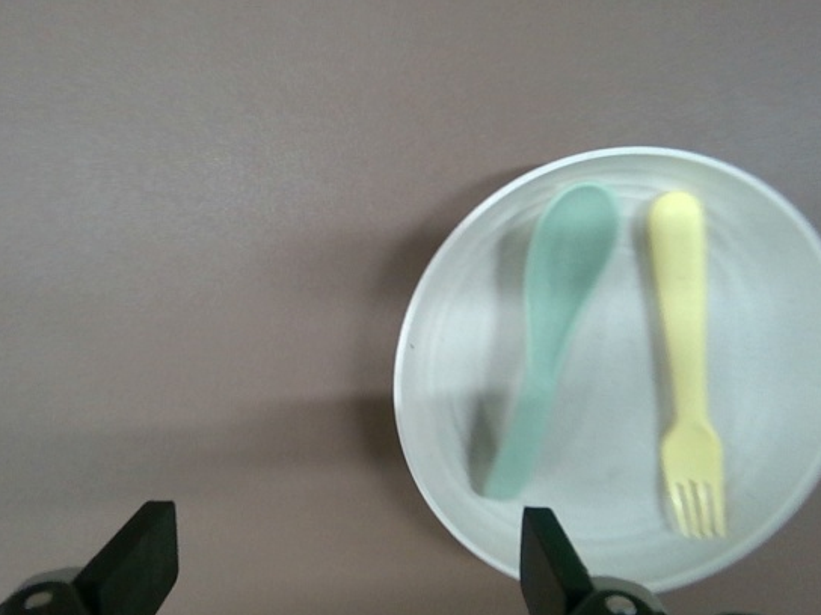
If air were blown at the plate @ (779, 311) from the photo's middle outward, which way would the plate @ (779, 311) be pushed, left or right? Right
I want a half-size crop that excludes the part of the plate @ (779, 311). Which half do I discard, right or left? Right
